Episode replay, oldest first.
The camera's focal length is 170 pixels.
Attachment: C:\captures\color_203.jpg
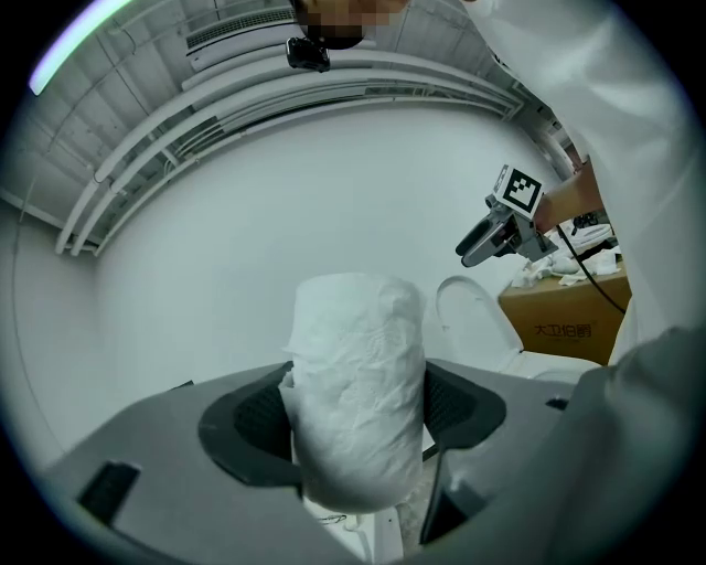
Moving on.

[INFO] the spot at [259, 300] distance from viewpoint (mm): 780
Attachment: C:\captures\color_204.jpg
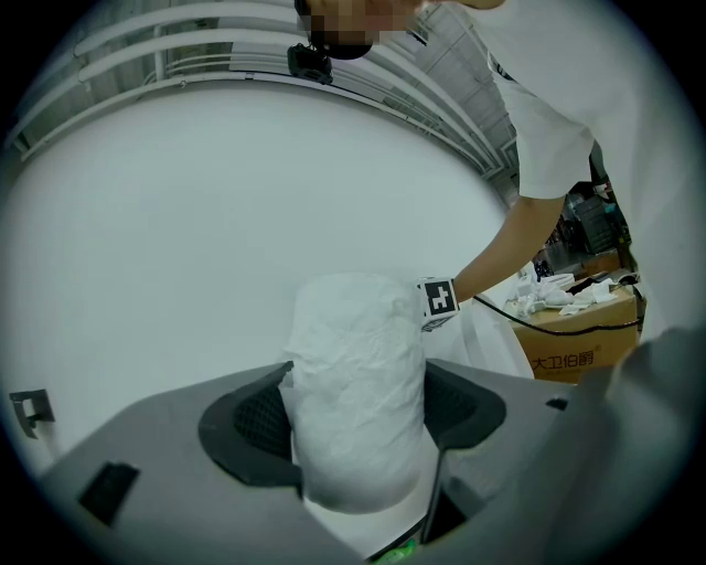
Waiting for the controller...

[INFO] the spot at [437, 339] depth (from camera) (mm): 562
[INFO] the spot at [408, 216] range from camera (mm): 695
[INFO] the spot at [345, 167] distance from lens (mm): 623
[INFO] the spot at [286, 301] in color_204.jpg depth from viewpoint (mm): 393
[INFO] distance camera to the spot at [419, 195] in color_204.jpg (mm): 799
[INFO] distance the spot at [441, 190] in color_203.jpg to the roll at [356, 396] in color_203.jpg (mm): 1344
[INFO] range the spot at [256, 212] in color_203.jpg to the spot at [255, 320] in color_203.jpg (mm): 618
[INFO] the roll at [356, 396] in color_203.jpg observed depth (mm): 61
